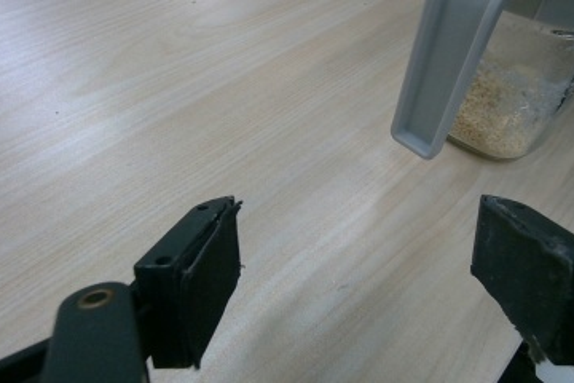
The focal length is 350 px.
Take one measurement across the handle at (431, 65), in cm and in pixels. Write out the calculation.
Real span ≈ 2.2 cm
Edge pixels: (411, 56), (470, 82)
Apparent span = √((470 − 411)² + (82 − 56)²) = 64 px
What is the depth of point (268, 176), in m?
0.17
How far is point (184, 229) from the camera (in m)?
0.08
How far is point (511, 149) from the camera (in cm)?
16.2
